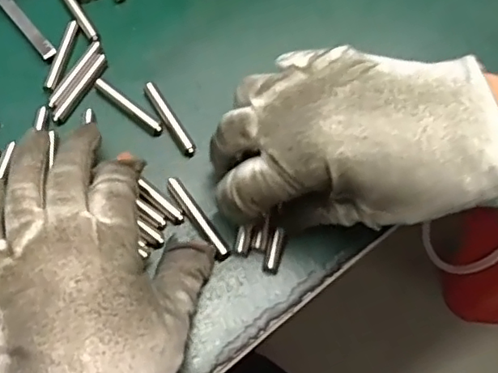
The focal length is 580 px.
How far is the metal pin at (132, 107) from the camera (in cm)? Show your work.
Edges: (95, 82), (162, 133)
Real size ~ 4.8 cm
Size in the image = sqrt((162 - 95)**2 + (133 - 82)**2) = 84 px
Depth = focal length * real size / size in the image = 580 * 4.8 / 84 = 33.1 cm
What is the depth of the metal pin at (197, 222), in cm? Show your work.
Edges: (168, 178), (227, 257)
Real size ~ 5.0 cm
Size in the image = sqrt((227 - 168)**2 + (257 - 178)**2) = 99 px
Depth = focal length * real size / size in the image = 580 * 5.0 / 99 = 29.3 cm
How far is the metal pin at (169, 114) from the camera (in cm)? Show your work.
Edges: (146, 82), (192, 156)
Real size ~ 4.8 cm
Size in the image = sqrt((192 - 146)**2 + (156 - 82)**2) = 87 px
Depth = focal length * real size / size in the image = 580 * 4.8 / 87 = 32.0 cm
